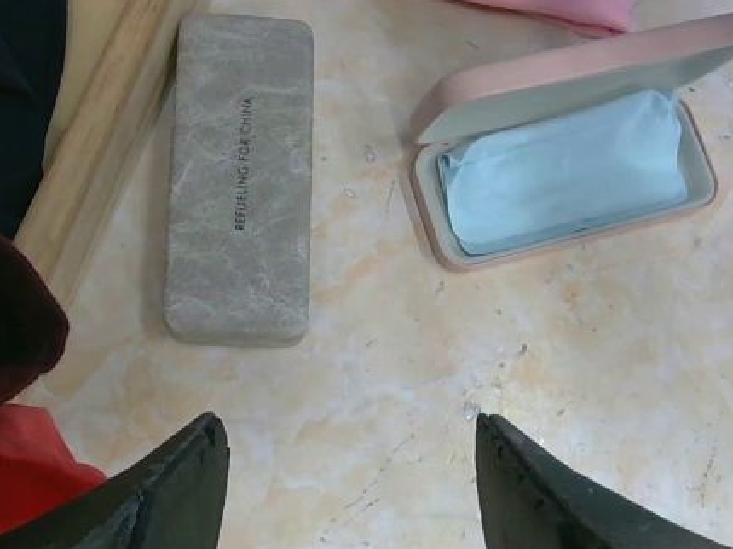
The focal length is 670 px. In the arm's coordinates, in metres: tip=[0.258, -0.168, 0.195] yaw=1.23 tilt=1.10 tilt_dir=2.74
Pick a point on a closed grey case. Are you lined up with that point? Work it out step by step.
Closed grey case: pixel (239, 176)
Spot straight below the gripper: (319, 470)
Gap right in the image ~ -0.040 m
Gap up in the image ~ 0.133 m
Image right, in the arm's axes = (cos(yaw), sin(yaw)) = (cos(1.23), sin(1.23)) = (0.334, 0.942)
Image up, in the arm's axes = (-sin(yaw), cos(yaw)) = (-0.942, 0.334)
Move = gap right * image right + gap up * image up = -0.040 * (0.334, 0.942) + 0.133 * (-0.942, 0.334) = (-0.139, 0.007) m
New position = tip + move = (0.258, -0.168) + (-0.139, 0.007) = (0.119, -0.161) m
Distance to move = sqrt((-0.139)**2 + 0.007**2) = 0.139 m
Lined up (within 0.02 m)? 0.139 >= 0.02, so no
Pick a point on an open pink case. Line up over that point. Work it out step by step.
Open pink case: pixel (430, 229)
Spot straight below the gripper: (319, 470)
Gap right in the image ~ 0.057 m
Gap up in the image ~ 0.122 m
Image right, in the arm's axes = (cos(yaw), sin(yaw)) = (cos(1.23), sin(1.23)) = (0.334, 0.942)
Image up, in the arm's axes = (-sin(yaw), cos(yaw)) = (-0.942, 0.334)
Move = gap right * image right + gap up * image up = 0.057 * (0.334, 0.942) + 0.122 * (-0.942, 0.334) = (-0.096, 0.094) m
New position = tip + move = (0.258, -0.168) + (-0.096, 0.094) = (0.162, -0.074) m
Distance to move = sqrt((-0.096)**2 + 0.094**2) = 0.134 m
Lined up already (within 0.02 m)? 0.134 >= 0.02, so no
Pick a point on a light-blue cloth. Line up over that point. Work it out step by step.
Light-blue cloth: pixel (570, 167)
Spot straight below the gripper: (319, 470)
Gap right in the image ~ 0.134 m
Gap up in the image ~ 0.160 m
Image right, in the arm's axes = (cos(yaw), sin(yaw)) = (cos(1.23), sin(1.23)) = (0.334, 0.942)
Image up, in the arm's axes = (-sin(yaw), cos(yaw)) = (-0.942, 0.334)
Move = gap right * image right + gap up * image up = 0.134 * (0.334, 0.942) + 0.160 * (-0.942, 0.334) = (-0.106, 0.180) m
New position = tip + move = (0.258, -0.168) + (-0.106, 0.180) = (0.152, 0.012) m
Distance to move = sqrt((-0.106)**2 + 0.180**2) = 0.209 m
Lined up already (within 0.02 m)? 0.209 >= 0.02, so no
